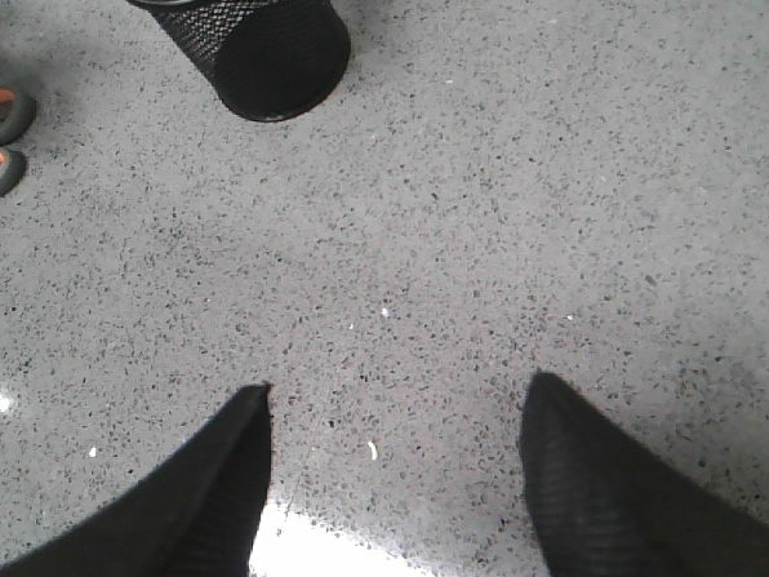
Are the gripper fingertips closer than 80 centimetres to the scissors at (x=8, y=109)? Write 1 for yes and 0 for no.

1

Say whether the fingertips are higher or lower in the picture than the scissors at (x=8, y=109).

lower

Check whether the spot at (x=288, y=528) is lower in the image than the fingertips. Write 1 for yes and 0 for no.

1

